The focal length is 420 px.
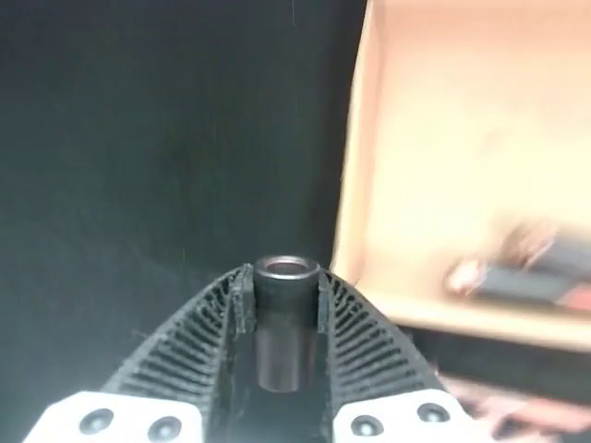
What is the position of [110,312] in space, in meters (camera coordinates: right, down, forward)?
(-0.120, 0.065, 0.280)

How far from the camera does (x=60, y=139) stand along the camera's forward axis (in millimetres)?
311

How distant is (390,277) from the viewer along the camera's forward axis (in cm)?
21.8

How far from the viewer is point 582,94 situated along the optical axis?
0.643ft

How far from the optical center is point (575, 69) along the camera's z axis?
19.8 cm

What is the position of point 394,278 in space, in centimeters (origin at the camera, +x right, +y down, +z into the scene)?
(5.4, 3.3, 21.7)

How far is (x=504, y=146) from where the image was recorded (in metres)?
0.21

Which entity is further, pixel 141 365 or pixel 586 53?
pixel 586 53

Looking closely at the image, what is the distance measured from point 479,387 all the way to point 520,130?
0.410ft

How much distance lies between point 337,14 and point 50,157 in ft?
0.75

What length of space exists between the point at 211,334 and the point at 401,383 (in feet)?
0.15

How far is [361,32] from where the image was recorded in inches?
9.43

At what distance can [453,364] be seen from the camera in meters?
0.21

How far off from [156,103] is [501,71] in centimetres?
20.9

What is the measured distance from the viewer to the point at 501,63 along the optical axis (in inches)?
8.20

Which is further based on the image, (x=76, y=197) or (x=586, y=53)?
(x=76, y=197)

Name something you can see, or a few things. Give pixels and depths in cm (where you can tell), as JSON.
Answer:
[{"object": "dark metal sleeve", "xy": [280, 345], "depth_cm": 12.3}, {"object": "cardboard box", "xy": [355, 175]}]

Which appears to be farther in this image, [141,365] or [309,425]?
[309,425]
